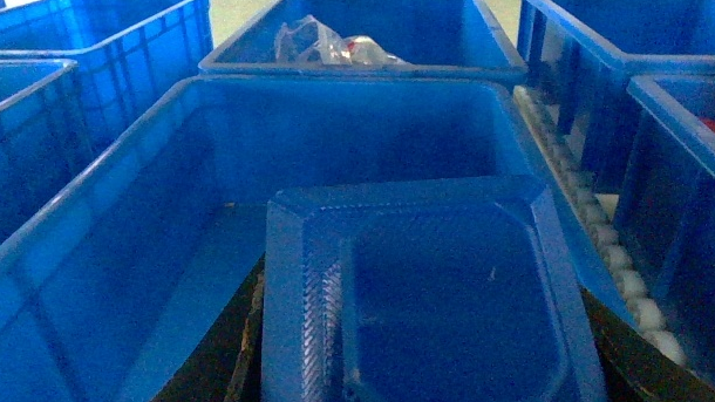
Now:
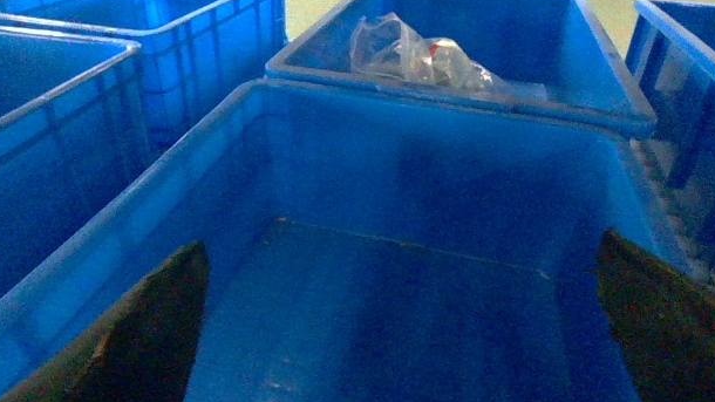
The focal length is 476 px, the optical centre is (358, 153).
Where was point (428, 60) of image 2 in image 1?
[346, 54]
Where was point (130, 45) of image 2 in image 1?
[67, 62]
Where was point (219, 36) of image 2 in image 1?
[150, 53]
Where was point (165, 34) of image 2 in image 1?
[99, 52]
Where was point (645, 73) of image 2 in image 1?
[532, 47]
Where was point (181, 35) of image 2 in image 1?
[113, 53]
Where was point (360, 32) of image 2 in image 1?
[283, 36]
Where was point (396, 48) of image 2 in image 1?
[317, 47]
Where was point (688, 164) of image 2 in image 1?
[570, 113]
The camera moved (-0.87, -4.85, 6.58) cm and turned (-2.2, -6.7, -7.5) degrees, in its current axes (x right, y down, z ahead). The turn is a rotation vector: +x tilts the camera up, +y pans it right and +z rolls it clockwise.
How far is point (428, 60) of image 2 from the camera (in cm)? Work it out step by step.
Same point in image 1: (346, 54)
Lens distortion: small
Corrected for the turn = (346, 54) rotated by (2.2, 6.7, 7.5) degrees = (416, 37)
Parallax in y = 37 − 60 = -23 px
Pixels from centre = 37 − 153 = -116 px
Depth = (focal length × move down − pixels from centre × move ahead) ÷ parallax = (476 × (-4.85) − (-116) × 6.58) ÷ (-23) = (-2308.6 − (-763.28)) ÷ (-23) = -1545.32 ÷ (-23) = 67.2 cm
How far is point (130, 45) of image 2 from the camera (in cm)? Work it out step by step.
Same point in image 1: (67, 62)
Lens distortion: small
Corrected for the turn = (67, 62) rotated by (2.2, 6.7, 7.5) degrees = (151, 17)
Parallax in y = 17 − 45 = -28 px
Pixels from centre = 17 − 153 = -136 px
Depth = (focal length × move down − pixels from centre × move ahead) ÷ parallax = (476 × (-4.85) − (-136) × 6.58) ÷ (-28) = (-2308.6 − (-894.88)) ÷ (-28) = -1413.72 ÷ (-28) = 50.5 cm
